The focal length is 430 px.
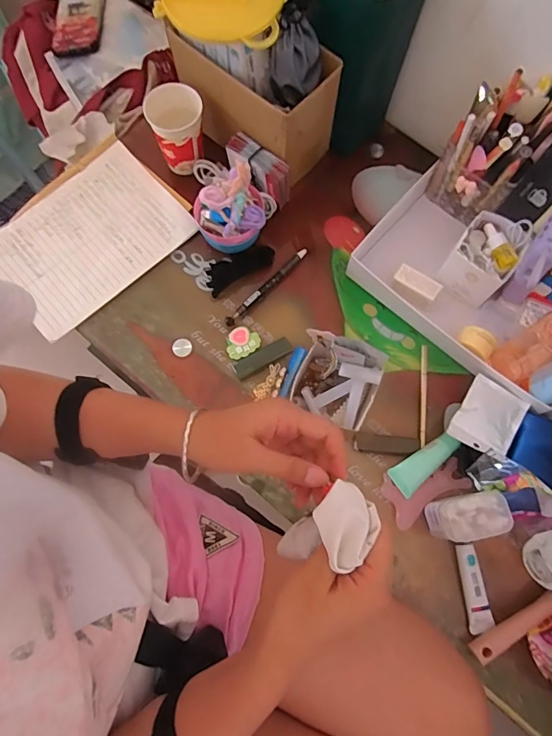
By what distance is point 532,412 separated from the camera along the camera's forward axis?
0.51m

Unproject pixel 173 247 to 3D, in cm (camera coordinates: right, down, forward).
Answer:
(-14.1, -15.9, 59.7)

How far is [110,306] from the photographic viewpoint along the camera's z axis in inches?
22.55

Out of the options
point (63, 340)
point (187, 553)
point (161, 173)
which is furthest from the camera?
point (161, 173)

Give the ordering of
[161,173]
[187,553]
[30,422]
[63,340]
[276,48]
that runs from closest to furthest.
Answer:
1. [30,422]
2. [187,553]
3. [276,48]
4. [63,340]
5. [161,173]

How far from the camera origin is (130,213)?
60.6 centimetres

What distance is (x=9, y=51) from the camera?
2.357ft

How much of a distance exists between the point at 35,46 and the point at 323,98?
51.4 centimetres

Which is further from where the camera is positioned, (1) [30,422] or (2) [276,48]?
(2) [276,48]

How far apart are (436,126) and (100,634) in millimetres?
707

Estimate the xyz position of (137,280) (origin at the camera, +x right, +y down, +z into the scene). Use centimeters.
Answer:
(-18.8, -11.3, 58.5)

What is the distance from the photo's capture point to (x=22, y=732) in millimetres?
195

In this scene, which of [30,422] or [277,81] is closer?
[30,422]

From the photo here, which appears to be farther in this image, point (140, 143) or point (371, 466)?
point (140, 143)

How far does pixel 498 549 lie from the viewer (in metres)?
0.49

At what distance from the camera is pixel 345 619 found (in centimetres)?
27.2

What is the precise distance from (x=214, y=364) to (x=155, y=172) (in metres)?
0.30

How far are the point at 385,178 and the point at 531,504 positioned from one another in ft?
1.52

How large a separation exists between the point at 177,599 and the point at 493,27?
0.67 meters

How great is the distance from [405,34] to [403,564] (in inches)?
23.79

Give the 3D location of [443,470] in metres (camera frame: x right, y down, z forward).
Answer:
(0.198, 0.125, 0.506)

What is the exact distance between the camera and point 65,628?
0.755 feet

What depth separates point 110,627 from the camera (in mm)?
298
